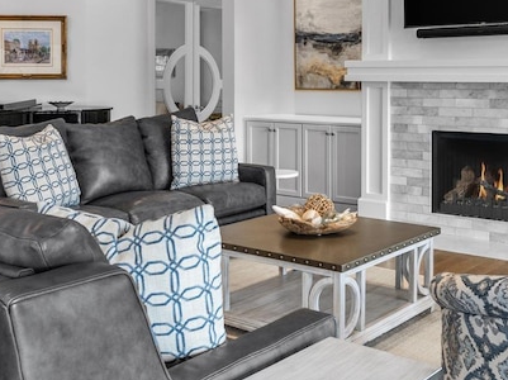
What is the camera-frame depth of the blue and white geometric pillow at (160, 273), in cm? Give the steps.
Opposite edges: (159, 218), (199, 355)
Physical size across the view ≈ 32.2 cm
Apparent size = √((199 − 159)² + (355 − 218)²) = 143 px
Focal length ≈ 770 px
Depth = focal length × physical size / apparent size = 770 × 32.2 / 143 = 173.4 cm
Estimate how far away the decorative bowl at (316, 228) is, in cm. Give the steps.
Opposite edges: (281, 227), (357, 221)
Physical size across the view ≈ 36.1 cm
Apparent size = √((357 − 281)² + (227 − 221)²) = 76 px
Depth = focal length × physical size / apparent size = 770 × 36.1 / 76 = 365.8 cm
